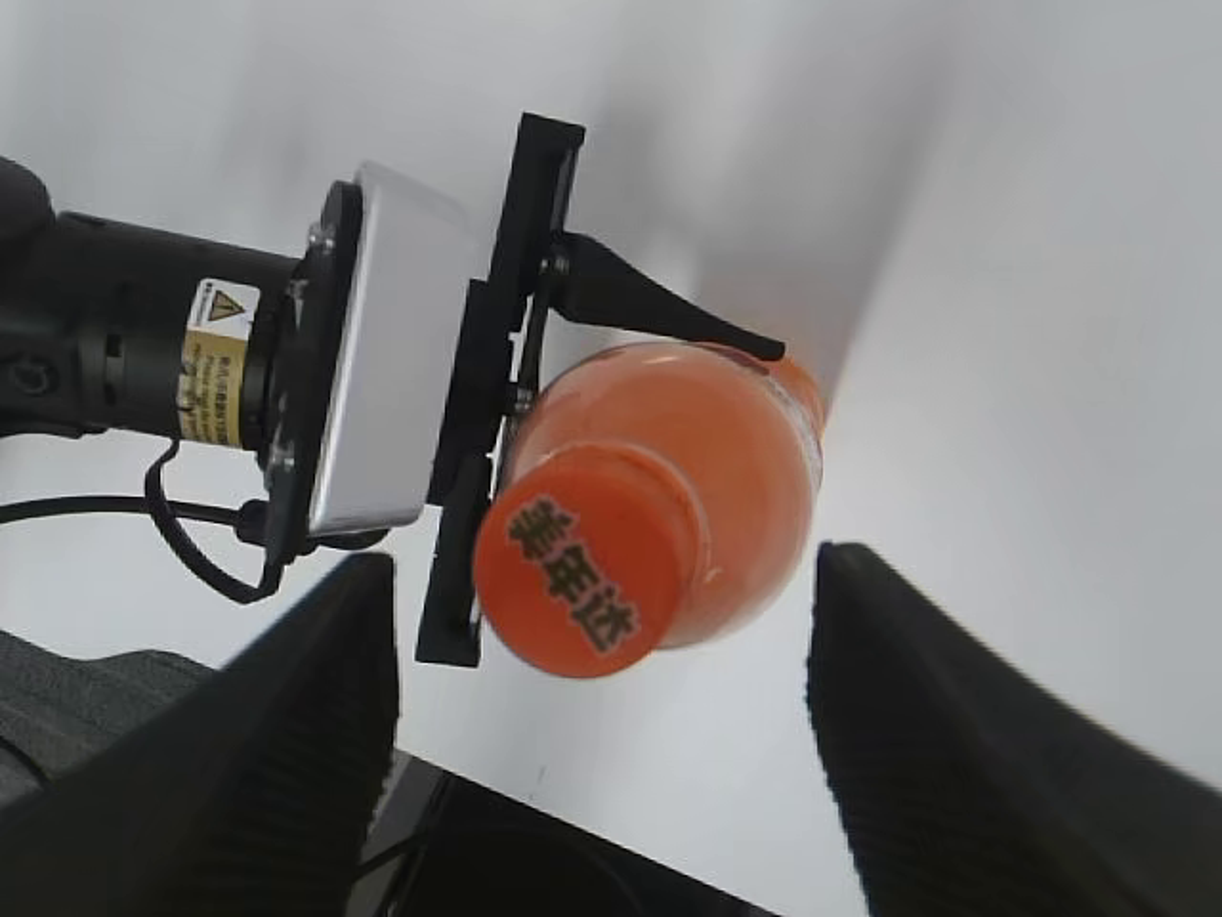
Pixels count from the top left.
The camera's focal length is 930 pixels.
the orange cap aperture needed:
3 centimeters
